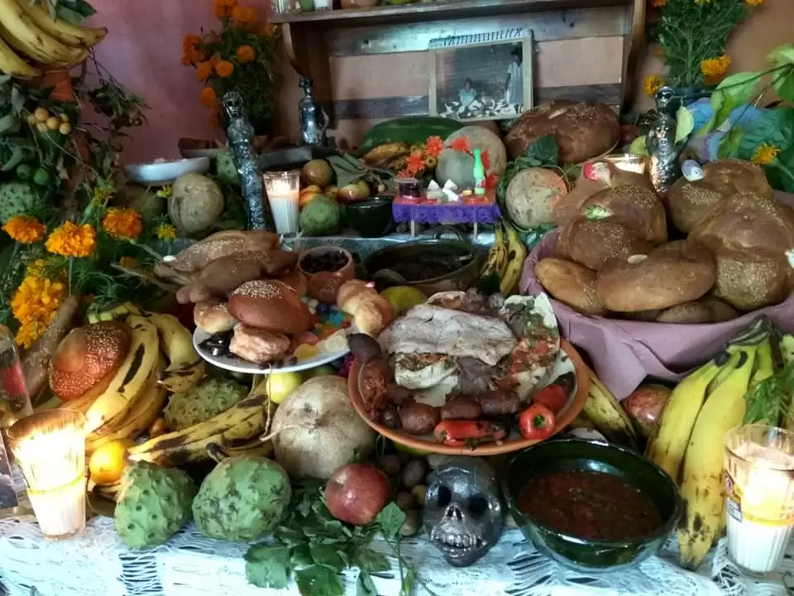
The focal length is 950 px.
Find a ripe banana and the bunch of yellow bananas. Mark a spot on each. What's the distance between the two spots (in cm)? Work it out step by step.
Ripe banana: at (710, 463), depth ≈ 93.2 cm
Bunch of yellow bananas: at (707, 432), depth ≈ 94.7 cm
Offset in the image plane ≈ 2.8 cm
Depth offset = 94.7 − 93.2 = 1.5 cm
Total distance = √(offset in the image plane² + depth offset²) = √(2.8² + 1.5²) = 3.2 cm
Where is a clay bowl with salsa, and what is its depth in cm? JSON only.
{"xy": [590, 503], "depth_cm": 92.1}
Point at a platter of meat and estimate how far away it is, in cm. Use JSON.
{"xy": [469, 375], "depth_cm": 102.5}
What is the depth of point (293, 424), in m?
1.050
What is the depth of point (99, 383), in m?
1.149
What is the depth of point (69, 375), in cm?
114.3
